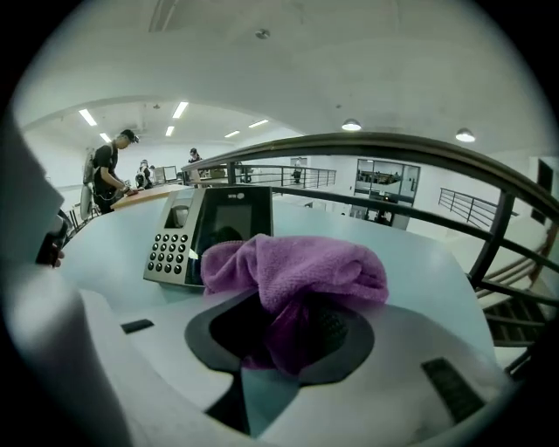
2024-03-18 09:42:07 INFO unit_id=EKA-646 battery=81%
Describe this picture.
A fisheye view shows a gripper at a pale blue table with a purple cloth and a keypad device, with a dark railing and people working in a bright white room behind.
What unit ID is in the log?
EKA-646
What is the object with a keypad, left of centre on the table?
A keypad terminal with a screen
Which of the surface at (167, 212) and the cloth at pixel (292, 270) is at the greater distance from the camera? Answer in a sentence.
Comparing the cloth at pixel (292, 270) and the surface at (167, 212), the more distant object is the surface at (167, 212).
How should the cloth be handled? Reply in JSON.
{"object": "purple cloth", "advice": "Grip a thick fold firmly and lift slowly, keeping it from snagging on the keypad device."}
Can you measure the surface at (272, 100) to the cloth at pixel (292, 270)? Answer in a sentence.
A straight line from the surface at (272, 100) to the cloth at pixel (292, 270) would be 353.7 cm long.
